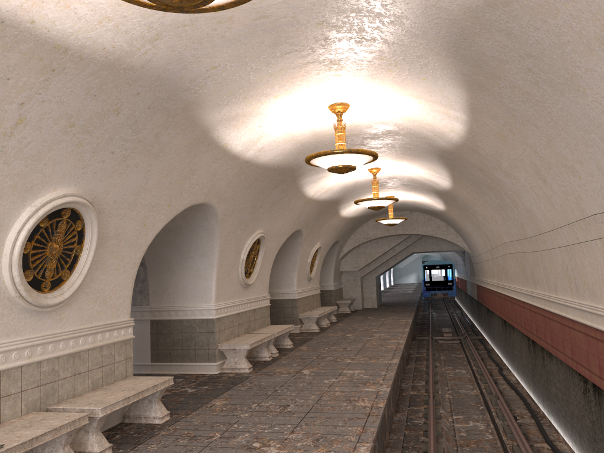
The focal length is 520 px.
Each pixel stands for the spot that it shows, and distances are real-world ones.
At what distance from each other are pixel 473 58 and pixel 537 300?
5783 mm

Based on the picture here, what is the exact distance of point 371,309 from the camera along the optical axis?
22319mm

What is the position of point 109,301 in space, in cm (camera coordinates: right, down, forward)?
(-233, 90, 632)

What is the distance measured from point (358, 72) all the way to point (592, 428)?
17.5 ft

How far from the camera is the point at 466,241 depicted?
63.8ft

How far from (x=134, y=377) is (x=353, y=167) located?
3914 mm

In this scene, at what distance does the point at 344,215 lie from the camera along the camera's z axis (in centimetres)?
1713

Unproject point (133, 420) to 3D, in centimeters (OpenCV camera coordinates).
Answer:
(-205, 236, 635)

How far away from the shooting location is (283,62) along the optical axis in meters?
5.61

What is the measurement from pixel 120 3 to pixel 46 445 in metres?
3.87

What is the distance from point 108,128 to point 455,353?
1484 cm

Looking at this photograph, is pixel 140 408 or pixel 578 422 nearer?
pixel 140 408

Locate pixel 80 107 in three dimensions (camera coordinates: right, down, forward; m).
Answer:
(-1.96, -1.05, 4.62)

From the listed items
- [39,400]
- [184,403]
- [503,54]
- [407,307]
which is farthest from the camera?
[407,307]

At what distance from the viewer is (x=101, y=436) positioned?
524cm

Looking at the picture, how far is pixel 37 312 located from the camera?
5164mm

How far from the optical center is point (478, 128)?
6.50 metres

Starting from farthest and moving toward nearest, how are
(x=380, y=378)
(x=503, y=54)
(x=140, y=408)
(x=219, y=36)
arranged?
(x=380, y=378)
(x=140, y=408)
(x=219, y=36)
(x=503, y=54)

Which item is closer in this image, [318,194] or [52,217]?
[52,217]

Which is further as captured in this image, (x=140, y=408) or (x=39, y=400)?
(x=140, y=408)

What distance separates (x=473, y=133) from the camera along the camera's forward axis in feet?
22.4

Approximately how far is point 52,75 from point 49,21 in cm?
52

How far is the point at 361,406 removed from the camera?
6685mm
